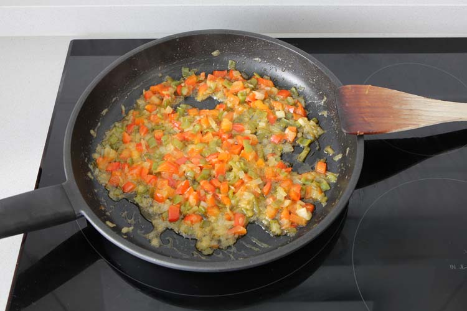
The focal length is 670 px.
need width of the pan rim at (188,263)
Options: 46.4 cm | 27.0 cm | 79.8 cm | 15.7 cm

27.0 cm

Tell me the distance from the viewpoint to the pan rim at (188,263).
Options: 111.9 cm | 206.8 cm | 60.6 cm | 382.0 cm

60.6 cm

